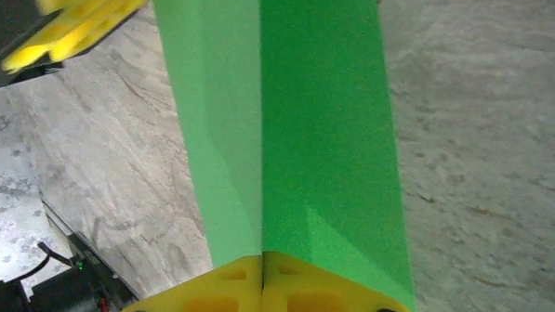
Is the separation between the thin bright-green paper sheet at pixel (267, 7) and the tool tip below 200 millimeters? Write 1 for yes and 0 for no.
1
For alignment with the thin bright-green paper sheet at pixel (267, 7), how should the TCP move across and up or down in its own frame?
right by 1 millimeter; up by 61 millimeters
